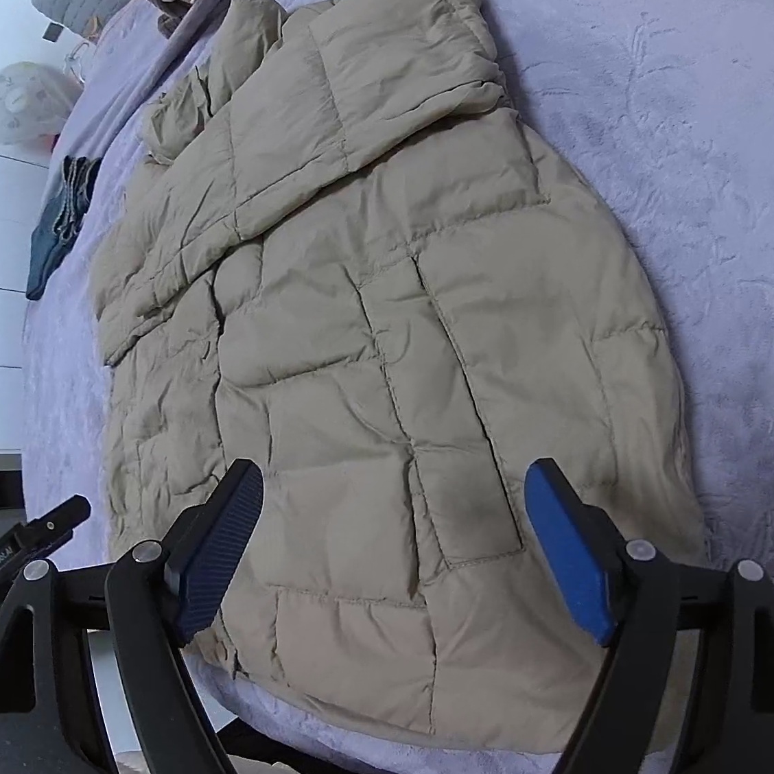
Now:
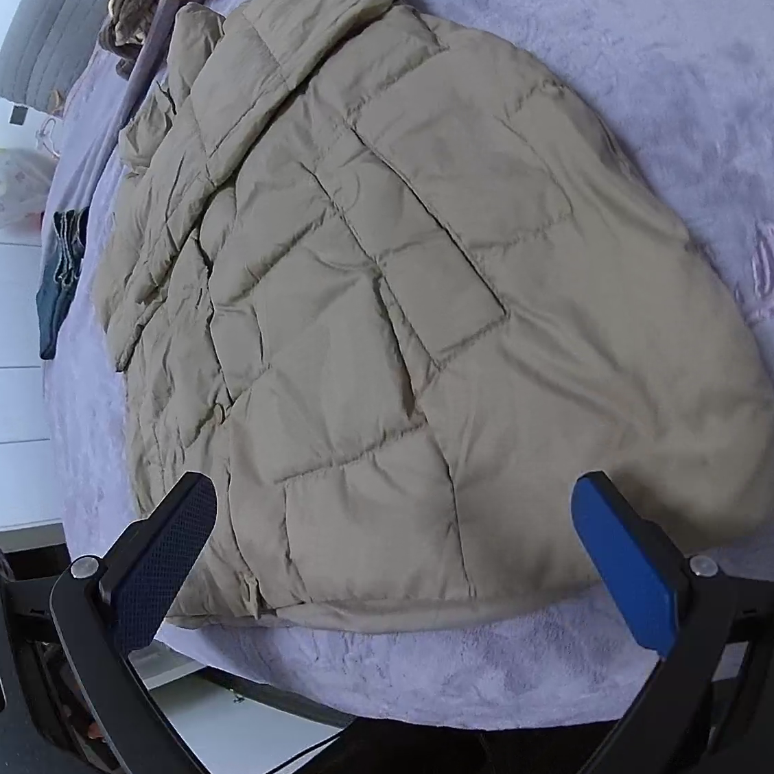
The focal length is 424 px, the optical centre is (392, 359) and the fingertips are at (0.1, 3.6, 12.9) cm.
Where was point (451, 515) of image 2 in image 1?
[429, 680]
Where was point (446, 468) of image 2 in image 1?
[433, 646]
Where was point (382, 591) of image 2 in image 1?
[359, 708]
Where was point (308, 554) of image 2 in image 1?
[294, 657]
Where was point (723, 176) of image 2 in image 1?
[760, 459]
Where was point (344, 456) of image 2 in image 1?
[341, 594]
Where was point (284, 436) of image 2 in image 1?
[283, 548]
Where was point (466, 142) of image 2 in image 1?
[537, 350]
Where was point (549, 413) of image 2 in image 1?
[529, 642]
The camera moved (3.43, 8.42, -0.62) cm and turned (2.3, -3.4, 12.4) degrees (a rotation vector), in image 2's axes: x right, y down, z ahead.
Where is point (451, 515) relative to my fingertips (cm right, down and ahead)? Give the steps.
In image 1: (429, 680)
Lens distortion: too large to triangulate
Depth by eye ≈ 14.8 cm
Right of the camera ≈ 2.2 cm
Down from the camera ≈ 5.8 cm
Offset = (right, down, depth) − fingertips = (2.2, 5.8, 14.8) − (0.1, 3.6, 12.9) = (2.1, 2.2, 1.9) cm
If I closed now, would that point be between the fingertips? no
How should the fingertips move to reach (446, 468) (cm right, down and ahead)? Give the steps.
In image 1: (433, 646)
Lens distortion: too large to triangulate
Depth by eye ≈ 15.4 cm
Right of the camera = (x − centre x) × depth / focal length = (446 − 392) × 15.4 / 424 = 2.0 cm
Down from the camera = (y − centre y) × depth / focal length = (468 − 359) × 15.4 / 424 = 4.0 cm
Offset = (right, down, depth) − fingertips = (2.0, 4.0, 15.4) − (0.1, 3.6, 12.9) = (1.9, 0.4, 2.5) cm
If I closed now, would that point be between the fingertips? no
